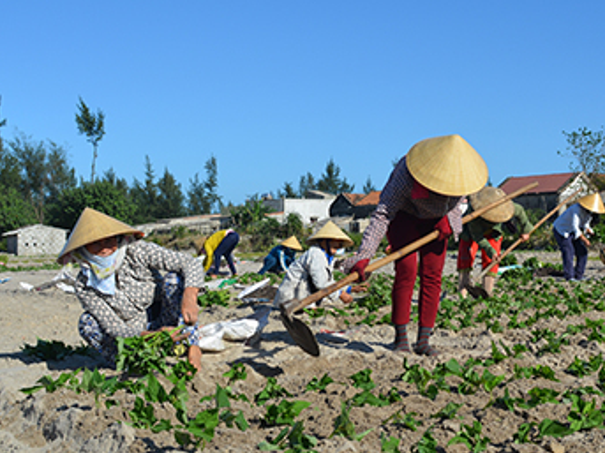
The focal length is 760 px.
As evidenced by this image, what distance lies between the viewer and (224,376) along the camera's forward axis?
5.33 metres

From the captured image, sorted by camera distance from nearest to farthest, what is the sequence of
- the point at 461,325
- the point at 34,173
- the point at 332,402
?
the point at 332,402 < the point at 461,325 < the point at 34,173

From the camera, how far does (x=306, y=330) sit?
5.43m

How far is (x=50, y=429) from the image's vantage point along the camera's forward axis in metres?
4.45

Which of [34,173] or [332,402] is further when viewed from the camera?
[34,173]

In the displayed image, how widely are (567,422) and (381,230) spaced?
7.49 feet

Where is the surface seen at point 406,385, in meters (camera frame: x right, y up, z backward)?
(0.68, -1.04, -4.83)

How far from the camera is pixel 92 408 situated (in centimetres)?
454

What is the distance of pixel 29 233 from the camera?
4644 centimetres

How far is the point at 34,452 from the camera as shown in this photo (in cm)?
422

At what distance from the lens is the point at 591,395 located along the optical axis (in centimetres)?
433

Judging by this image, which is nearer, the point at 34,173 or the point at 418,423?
the point at 418,423

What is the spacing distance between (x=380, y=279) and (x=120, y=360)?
8.66 metres

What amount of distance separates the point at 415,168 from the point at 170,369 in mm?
2186

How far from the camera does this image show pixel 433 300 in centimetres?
598

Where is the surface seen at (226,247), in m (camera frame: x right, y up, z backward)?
(-1.42, -0.42, -14.79)

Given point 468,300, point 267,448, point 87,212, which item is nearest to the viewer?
point 267,448

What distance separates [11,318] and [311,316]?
3431mm

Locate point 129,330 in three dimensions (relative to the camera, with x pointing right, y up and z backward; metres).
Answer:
(-1.22, -0.75, -5.60)

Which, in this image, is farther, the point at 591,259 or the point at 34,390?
the point at 591,259

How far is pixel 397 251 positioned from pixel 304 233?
3198 centimetres

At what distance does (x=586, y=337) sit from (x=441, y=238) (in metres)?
1.92

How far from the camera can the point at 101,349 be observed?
5876 millimetres
